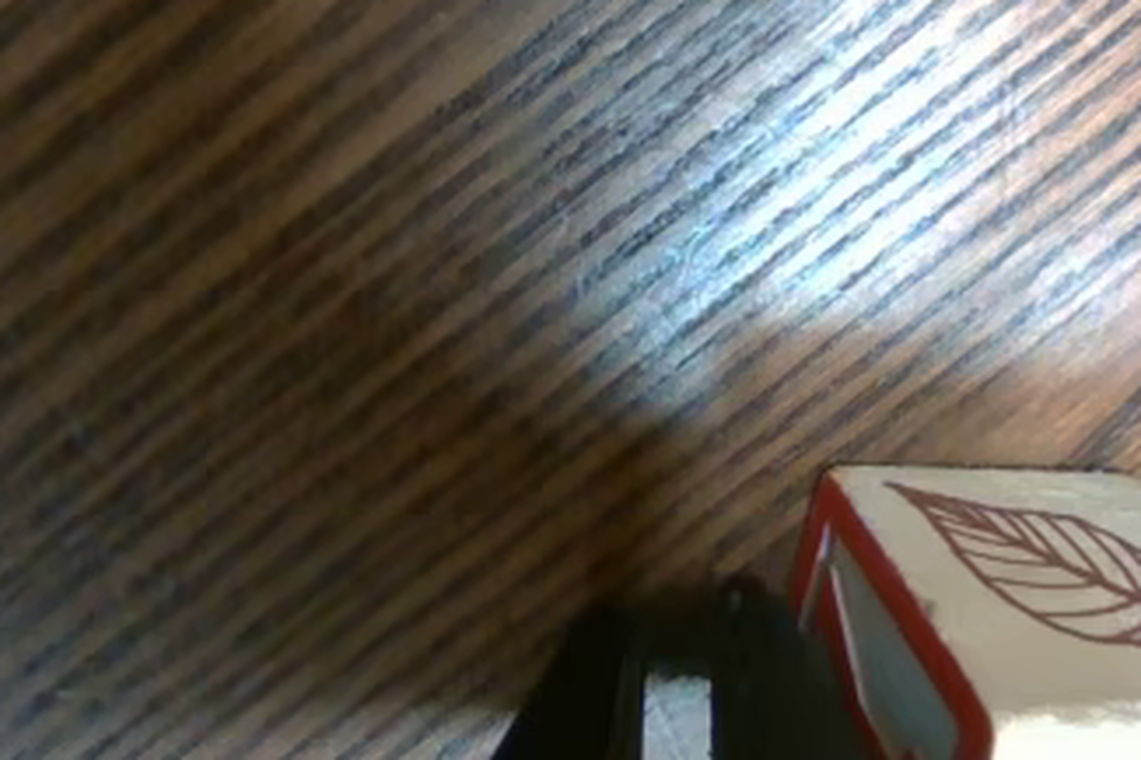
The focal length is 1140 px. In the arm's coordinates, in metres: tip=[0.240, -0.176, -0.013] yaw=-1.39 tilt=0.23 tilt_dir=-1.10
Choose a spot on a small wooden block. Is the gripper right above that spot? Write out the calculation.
Small wooden block: at (1118, 726)
Going straight down, the gripper lands at: (643, 642)
Offset right in the picture ≈ 0.023 m
Offset up in the picture ≈ 0.015 m (as if seen from straight overhead; perspective puts the point's pixel below the landing spot)
Picture right, in the arm's axes = (cos(yaw), sin(yaw)) = (cos(-1.39), sin(-1.39)) = (0.180, -0.984)
Picture up, in the arm's axes = (-sin(yaw), cos(yaw)) = (0.984, 0.180)
Move = offset right · picture right + offset up · picture up = 0.023 · (0.180, -0.984) + 0.015 · (0.984, 0.180) = (0.019, -0.020) m
New position = tip + move = (0.240, -0.176) + (0.019, -0.020) = (0.259, -0.196) m
Distance to move = √(0.019² + (-0.020)²) = 0.028 m
Lined up (within 0.02 m)? 0.028 ≥ 0.02, so no
